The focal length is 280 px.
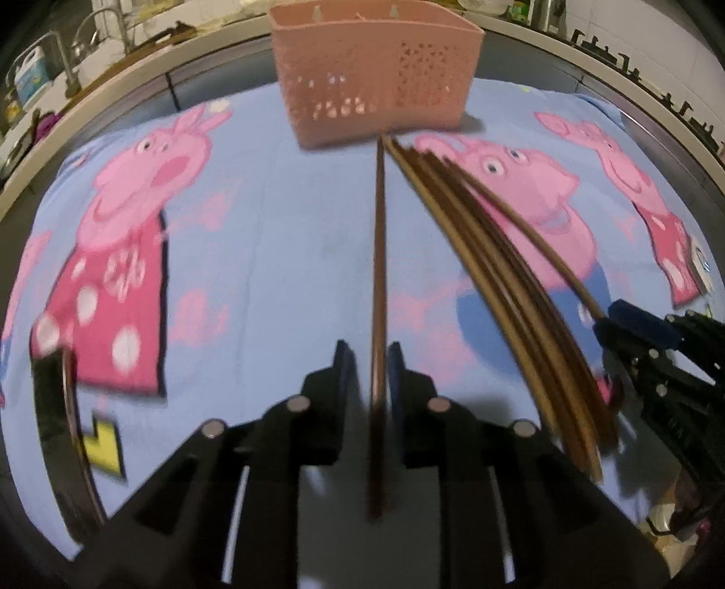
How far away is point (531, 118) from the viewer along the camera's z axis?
26.6 centimetres

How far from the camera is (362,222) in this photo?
164 millimetres

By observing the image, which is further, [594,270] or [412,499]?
[594,270]

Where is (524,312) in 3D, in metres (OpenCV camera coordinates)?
(0.083, 0.014, 0.132)

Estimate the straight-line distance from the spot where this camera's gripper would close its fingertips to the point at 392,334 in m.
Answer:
0.017

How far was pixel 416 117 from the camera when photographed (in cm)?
20.1

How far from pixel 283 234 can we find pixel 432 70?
0.167m

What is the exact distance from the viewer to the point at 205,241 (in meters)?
0.155

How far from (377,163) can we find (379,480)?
0.196m

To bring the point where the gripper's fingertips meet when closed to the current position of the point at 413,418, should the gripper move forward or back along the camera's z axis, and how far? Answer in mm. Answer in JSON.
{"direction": "back", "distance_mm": 55}

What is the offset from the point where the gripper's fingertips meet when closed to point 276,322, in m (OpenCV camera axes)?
(-0.045, -0.017, 0.003)

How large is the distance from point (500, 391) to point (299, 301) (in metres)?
0.111

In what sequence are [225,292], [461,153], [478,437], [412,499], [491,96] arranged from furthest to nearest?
[491,96] → [461,153] → [225,292] → [412,499] → [478,437]

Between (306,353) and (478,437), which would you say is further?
(306,353)

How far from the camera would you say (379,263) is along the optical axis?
0.150 meters

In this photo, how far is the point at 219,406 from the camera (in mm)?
112

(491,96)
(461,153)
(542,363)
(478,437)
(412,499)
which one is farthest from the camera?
(491,96)

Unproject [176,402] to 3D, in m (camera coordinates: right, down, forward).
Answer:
(-0.098, 0.059, 0.110)

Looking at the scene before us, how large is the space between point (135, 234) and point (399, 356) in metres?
0.209

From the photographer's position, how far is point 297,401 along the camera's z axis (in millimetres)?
78

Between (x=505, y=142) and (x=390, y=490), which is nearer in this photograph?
(x=390, y=490)

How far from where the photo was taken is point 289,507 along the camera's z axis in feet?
0.141

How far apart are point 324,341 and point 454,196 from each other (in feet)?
0.391

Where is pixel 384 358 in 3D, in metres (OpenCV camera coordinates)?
(0.008, 0.033, 0.127)

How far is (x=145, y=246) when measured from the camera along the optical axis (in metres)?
0.153

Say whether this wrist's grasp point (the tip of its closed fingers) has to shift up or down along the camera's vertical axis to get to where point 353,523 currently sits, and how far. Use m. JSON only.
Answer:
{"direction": "down", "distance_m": 0.070}

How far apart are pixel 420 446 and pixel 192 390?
11.3cm
